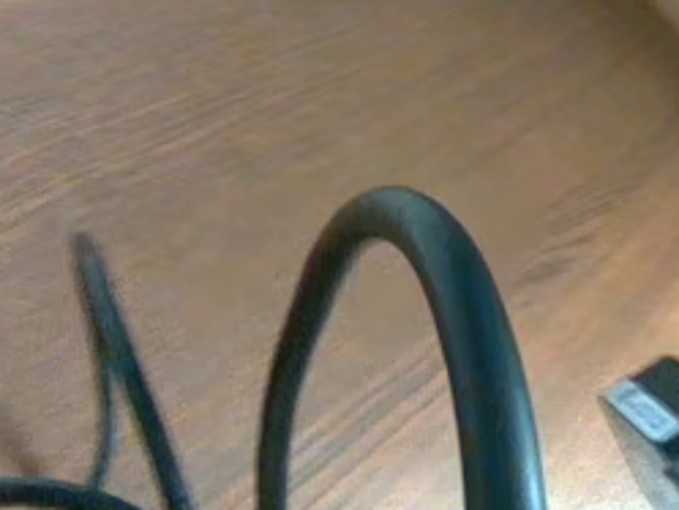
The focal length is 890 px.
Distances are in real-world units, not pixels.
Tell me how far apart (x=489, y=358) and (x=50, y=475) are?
0.305m

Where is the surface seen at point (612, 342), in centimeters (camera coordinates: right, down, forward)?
(17.5, 5.6, 55.0)

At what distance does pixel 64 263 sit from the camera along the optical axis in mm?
407

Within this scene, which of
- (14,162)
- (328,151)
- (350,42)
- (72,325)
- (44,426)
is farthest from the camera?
(350,42)

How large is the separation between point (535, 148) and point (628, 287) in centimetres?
12.0

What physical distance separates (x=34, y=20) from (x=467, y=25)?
314mm

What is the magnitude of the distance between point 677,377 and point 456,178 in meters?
0.356

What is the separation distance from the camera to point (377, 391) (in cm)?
44.2

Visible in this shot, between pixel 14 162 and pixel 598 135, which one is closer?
pixel 14 162

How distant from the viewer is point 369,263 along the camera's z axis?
489 millimetres

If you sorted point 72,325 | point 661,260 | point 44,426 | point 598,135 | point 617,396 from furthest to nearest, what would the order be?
point 598,135 > point 661,260 > point 72,325 > point 44,426 > point 617,396

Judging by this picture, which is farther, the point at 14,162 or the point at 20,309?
the point at 14,162

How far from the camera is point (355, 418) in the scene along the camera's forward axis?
16.82 inches

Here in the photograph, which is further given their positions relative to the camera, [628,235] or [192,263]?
[628,235]

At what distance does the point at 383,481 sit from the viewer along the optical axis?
415mm

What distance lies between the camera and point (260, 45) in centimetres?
54.4

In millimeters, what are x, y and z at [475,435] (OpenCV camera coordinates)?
(12, 16, 78)

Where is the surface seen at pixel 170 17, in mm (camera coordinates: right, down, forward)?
(-86, -127, 520)

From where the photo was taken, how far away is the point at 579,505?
1.510 feet

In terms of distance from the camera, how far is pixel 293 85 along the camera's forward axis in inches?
21.15

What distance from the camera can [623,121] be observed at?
710mm

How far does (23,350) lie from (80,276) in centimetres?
4.3

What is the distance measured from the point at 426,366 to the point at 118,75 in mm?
211
